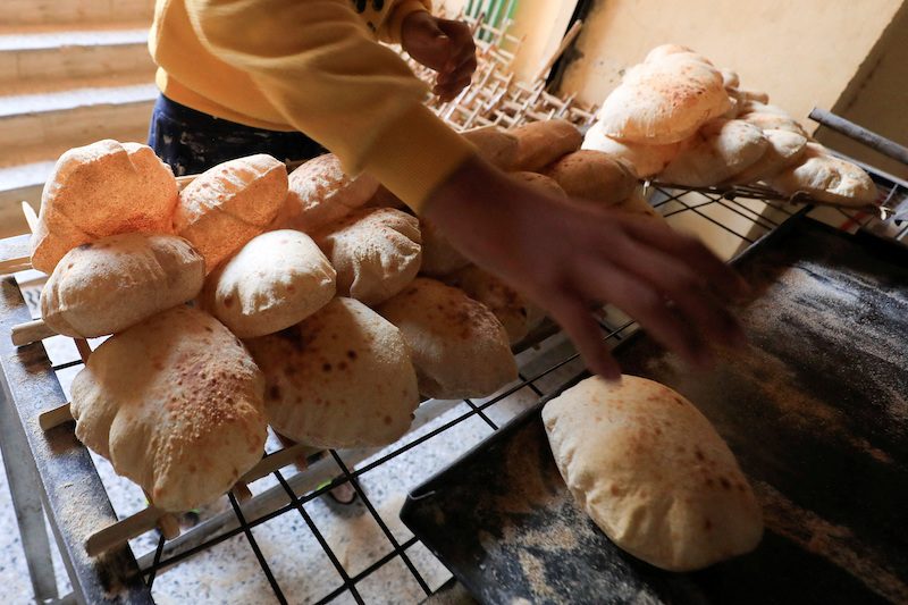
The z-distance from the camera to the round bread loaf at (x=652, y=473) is 17.1 in.
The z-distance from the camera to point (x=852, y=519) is 19.3 in.
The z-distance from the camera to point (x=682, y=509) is 16.5 in.
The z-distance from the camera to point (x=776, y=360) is 24.9 in.
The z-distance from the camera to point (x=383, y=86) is 15.5 in.
